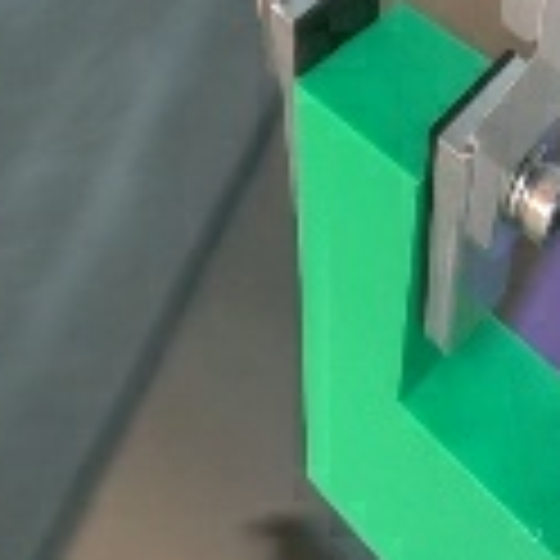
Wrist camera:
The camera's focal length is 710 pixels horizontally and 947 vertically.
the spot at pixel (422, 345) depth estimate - 0.145 m
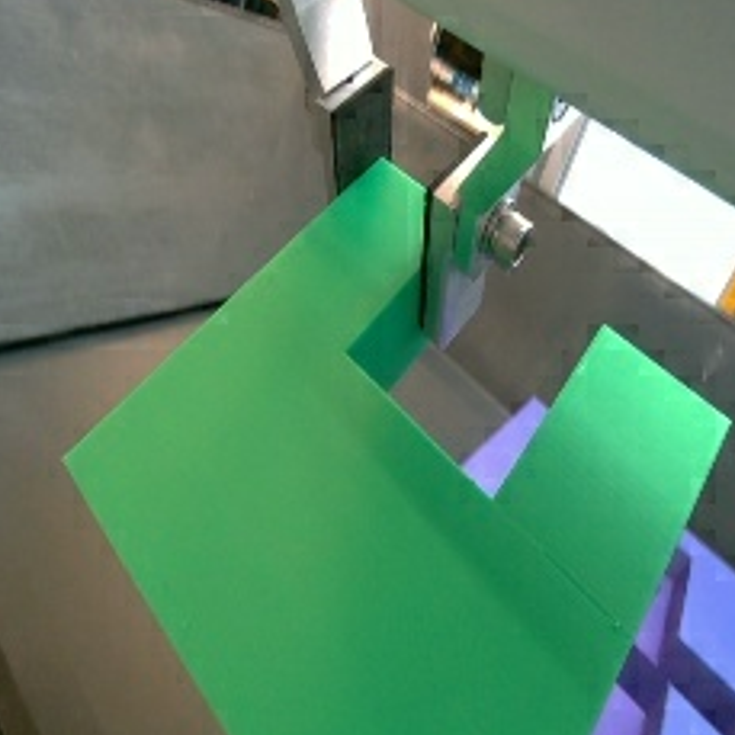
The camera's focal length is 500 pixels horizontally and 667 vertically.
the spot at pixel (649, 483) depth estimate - 0.100 m
